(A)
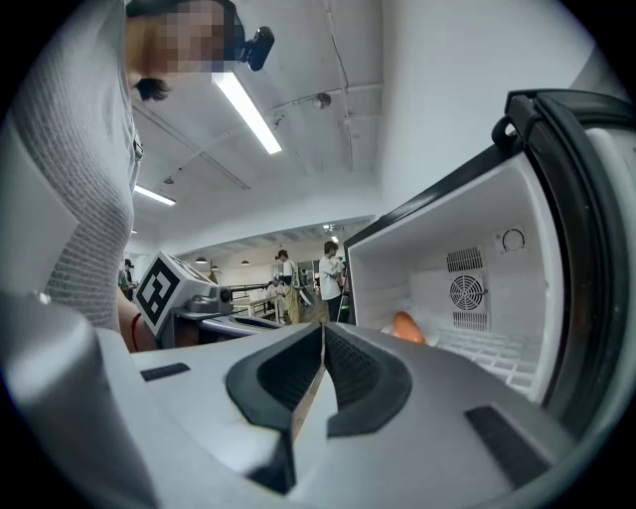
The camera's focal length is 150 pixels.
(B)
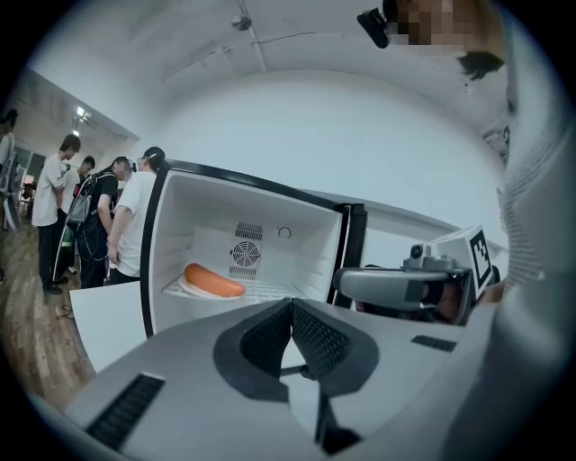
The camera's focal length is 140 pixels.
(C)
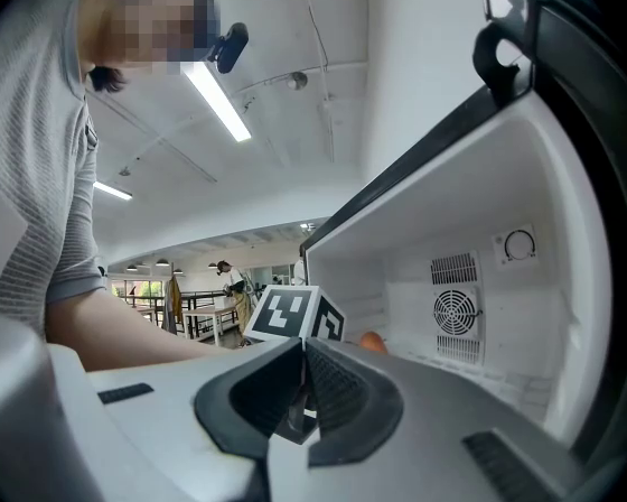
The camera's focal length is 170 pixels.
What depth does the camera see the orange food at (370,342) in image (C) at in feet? The camera's distance to the orange food at (370,342) in image (C) comes out to 1.0 feet.
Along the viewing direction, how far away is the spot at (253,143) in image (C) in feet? The spot at (253,143) in image (C) sits 7.6 feet from the camera.
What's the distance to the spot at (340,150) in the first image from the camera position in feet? The depth of the spot at (340,150) in the first image is 7.9 feet.
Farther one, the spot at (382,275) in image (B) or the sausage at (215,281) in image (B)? Comparing how far the spot at (382,275) in image (B) and the sausage at (215,281) in image (B) are from the camera, the farther is the sausage at (215,281) in image (B).
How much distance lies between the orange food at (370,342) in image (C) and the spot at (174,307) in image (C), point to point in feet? The real-world distance between the orange food at (370,342) in image (C) and the spot at (174,307) in image (C) is approximately 11.4 feet.
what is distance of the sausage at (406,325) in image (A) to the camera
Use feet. The sausage at (406,325) in image (A) has a depth from the camera of 0.9 feet.
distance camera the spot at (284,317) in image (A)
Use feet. The spot at (284,317) in image (A) is at a depth of 11.3 feet.
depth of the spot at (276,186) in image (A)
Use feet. Seen from the camera, the spot at (276,186) in image (A) lies at a depth of 9.8 feet.
